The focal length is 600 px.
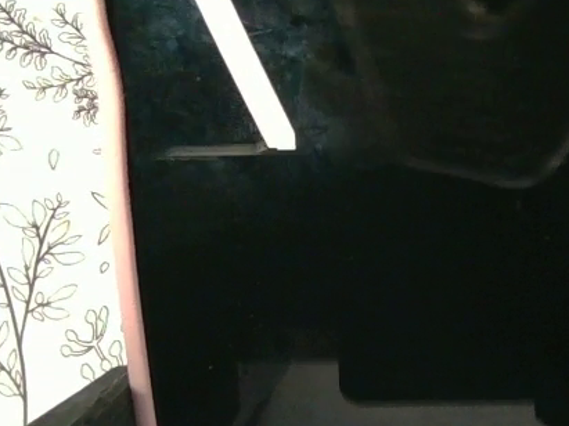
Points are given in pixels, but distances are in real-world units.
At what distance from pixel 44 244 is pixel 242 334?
0.302ft

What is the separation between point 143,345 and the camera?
9.6cm

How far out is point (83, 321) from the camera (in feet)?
0.564

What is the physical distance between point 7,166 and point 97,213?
25 mm

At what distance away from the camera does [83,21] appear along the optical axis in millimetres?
170

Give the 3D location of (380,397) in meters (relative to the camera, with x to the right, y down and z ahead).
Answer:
(0.016, 0.031, 0.099)

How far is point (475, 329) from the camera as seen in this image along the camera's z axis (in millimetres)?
92

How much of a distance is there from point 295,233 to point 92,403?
36mm

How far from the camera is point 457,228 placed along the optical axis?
0.292 ft

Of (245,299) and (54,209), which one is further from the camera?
(54,209)

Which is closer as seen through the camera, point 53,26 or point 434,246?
point 434,246

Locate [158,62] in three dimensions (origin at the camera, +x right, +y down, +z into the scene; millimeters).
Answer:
(-18, -22, 91)

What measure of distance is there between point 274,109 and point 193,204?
0.019 meters

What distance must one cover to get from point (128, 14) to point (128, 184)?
25 millimetres

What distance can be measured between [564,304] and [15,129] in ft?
0.475

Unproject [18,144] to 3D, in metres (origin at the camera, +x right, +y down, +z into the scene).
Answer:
(-0.069, -0.018, 0.169)

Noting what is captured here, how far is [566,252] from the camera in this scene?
0.274ft

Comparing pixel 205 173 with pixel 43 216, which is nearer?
pixel 205 173

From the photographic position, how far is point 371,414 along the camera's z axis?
0.100 meters

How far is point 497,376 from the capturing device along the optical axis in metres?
0.093

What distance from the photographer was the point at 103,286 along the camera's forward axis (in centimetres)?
17.3
